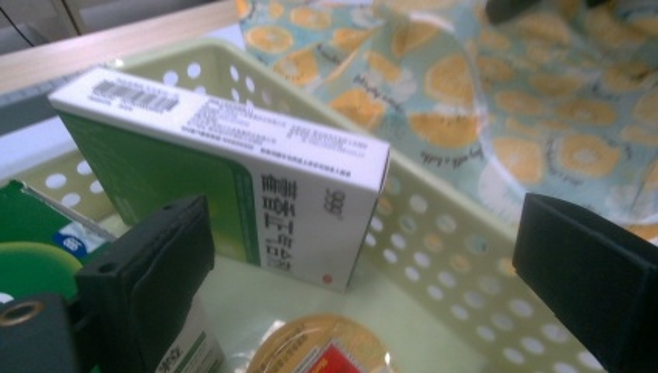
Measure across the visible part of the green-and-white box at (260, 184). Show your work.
True size ≈ 13.8 cm
Edge pixels: (64, 124), (369, 218)
Size in pixels = √((369 - 64)² + (218 - 124)²) = 319 px
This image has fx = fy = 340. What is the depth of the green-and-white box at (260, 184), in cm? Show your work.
Distance = focal length · true size / size in pixels = 340 · 13.8 / 319 = 14.7 cm
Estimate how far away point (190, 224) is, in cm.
8.1
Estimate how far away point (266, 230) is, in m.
0.164
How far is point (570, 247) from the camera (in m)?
0.075
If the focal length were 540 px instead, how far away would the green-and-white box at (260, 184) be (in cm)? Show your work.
Distance = focal length · true size / size in pixels = 540 · 13.8 / 319 = 23.4 cm
